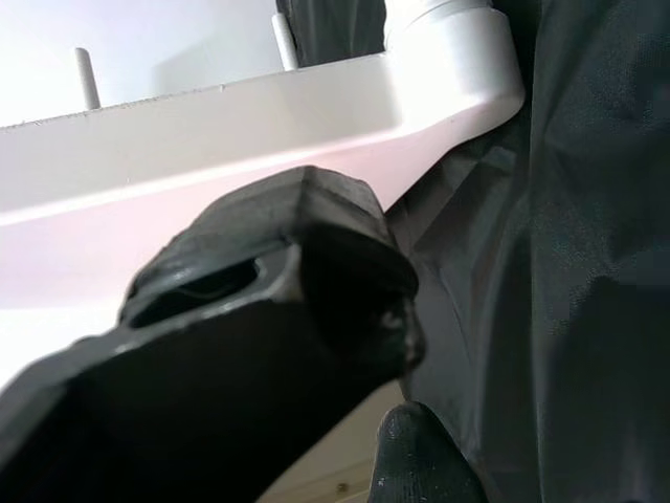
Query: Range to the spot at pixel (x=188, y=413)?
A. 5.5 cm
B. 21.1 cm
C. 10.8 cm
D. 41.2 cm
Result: A
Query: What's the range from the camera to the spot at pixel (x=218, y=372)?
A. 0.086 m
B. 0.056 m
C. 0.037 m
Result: B
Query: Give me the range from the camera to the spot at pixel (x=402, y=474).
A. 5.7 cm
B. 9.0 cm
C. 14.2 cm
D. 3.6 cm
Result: B
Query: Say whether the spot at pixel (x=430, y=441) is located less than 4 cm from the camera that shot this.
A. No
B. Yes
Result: A
